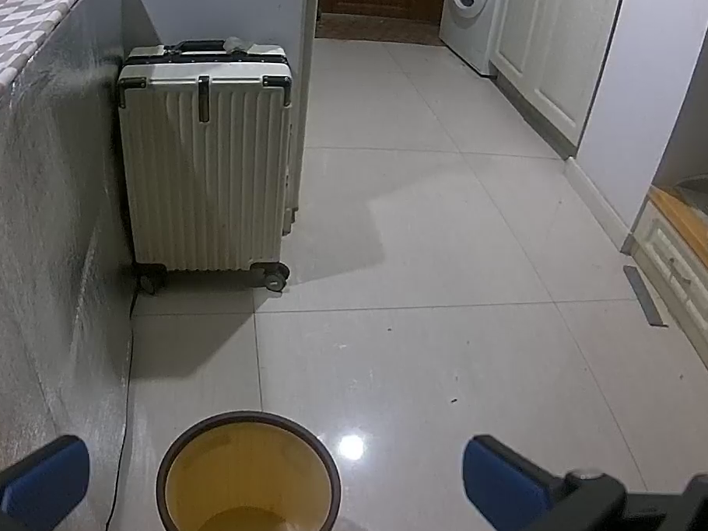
Input: Is the pale suitcase near (205, 113) over 30 in wide? (Y/N)
Output: N.
Input: Left or right: in which direction does the pale suitcase near (205, 113) need to move to be horizontally centred, with the camera kept still?
Output: Right.
